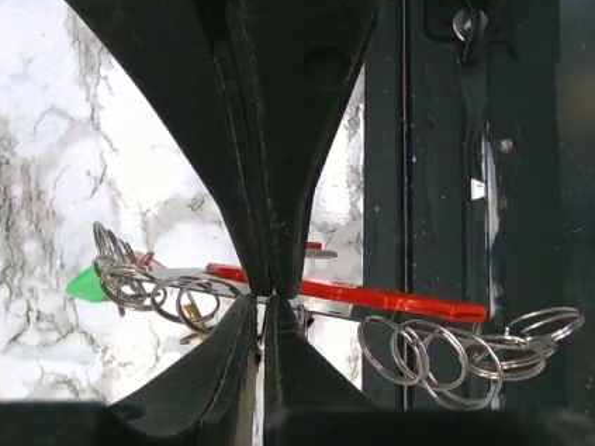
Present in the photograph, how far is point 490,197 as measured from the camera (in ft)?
1.415

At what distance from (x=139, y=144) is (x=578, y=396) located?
0.383 metres

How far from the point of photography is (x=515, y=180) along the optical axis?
1.429 ft

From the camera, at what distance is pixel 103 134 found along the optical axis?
0.390 meters

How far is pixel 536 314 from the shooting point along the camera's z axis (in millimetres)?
421

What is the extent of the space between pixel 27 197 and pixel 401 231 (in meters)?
0.272

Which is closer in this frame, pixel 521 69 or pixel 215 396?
pixel 215 396

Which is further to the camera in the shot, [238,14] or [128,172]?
[128,172]

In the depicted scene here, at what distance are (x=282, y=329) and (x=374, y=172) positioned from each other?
320 millimetres

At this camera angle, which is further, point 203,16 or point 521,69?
point 521,69

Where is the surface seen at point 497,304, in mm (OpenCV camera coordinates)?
(152, 62, 422)

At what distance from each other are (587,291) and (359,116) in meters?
0.227

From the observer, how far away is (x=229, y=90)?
93mm

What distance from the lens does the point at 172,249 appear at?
1.277ft

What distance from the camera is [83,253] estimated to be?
37.9 centimetres

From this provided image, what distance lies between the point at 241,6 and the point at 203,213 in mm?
327

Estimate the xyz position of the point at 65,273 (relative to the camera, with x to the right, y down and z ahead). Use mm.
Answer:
(-161, 35, 375)

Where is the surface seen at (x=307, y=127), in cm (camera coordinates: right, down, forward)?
(0.2, -1.7, 9.7)

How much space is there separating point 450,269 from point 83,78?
0.305 metres

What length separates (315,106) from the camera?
93 millimetres

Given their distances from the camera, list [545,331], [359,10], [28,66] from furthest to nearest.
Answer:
[545,331], [28,66], [359,10]

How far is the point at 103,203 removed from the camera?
0.385 metres

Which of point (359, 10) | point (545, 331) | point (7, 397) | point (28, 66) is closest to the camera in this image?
point (359, 10)
